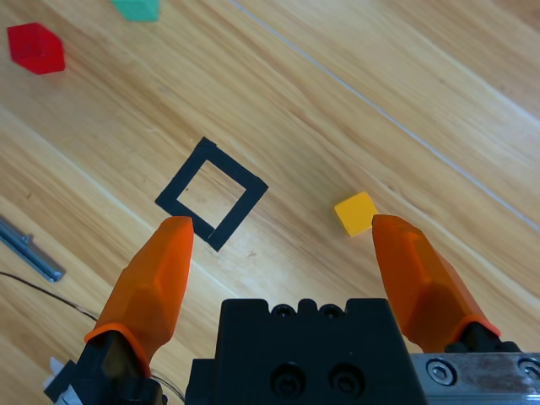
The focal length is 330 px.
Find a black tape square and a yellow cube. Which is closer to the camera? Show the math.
Black tape square: at (235, 164), depth: about 40.8 cm
Yellow cube: at (355, 213), depth: about 35.8 cm
Depths: 35.8 < 40.8
Answer: yellow cube
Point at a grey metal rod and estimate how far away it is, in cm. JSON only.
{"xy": [29, 249], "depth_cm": 41.0}
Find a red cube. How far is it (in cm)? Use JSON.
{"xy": [35, 48], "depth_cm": 38.3}
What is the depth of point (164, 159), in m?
0.413
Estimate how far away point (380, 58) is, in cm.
39.7
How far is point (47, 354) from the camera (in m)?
0.421
